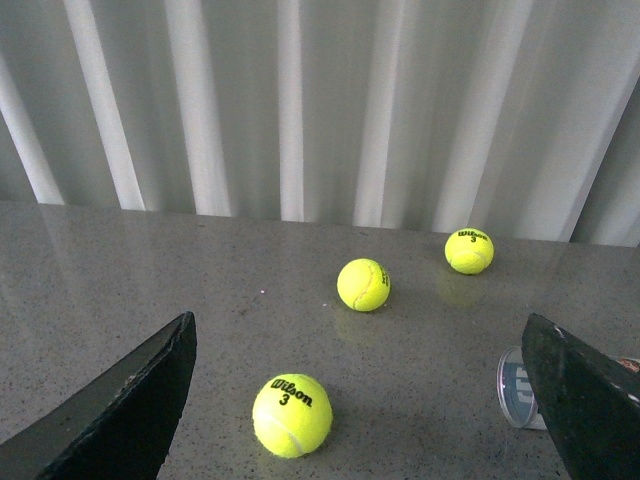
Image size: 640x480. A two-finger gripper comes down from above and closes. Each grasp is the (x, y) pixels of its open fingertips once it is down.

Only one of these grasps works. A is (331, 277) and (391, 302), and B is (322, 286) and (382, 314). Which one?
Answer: A

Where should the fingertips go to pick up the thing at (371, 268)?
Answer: [[335, 292], [393, 283]]

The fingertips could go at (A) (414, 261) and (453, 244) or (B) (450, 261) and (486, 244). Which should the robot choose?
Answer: B

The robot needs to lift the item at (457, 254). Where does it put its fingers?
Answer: [[442, 249], [496, 258]]

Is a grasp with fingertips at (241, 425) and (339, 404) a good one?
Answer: Yes

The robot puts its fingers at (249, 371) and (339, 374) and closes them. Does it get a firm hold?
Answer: No

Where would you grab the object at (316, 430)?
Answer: [[241, 417], [343, 418]]

